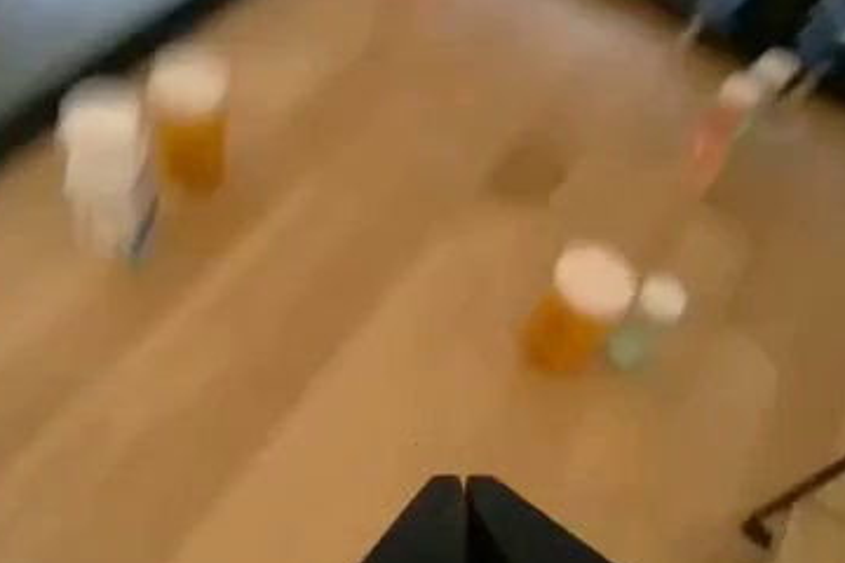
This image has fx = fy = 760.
The distance between the lens and the white cap at pixel (592, 273) is 41.6 centimeters.
Width-wise, the white cap at pixel (592, 273) comes in at 4.6 centimeters.
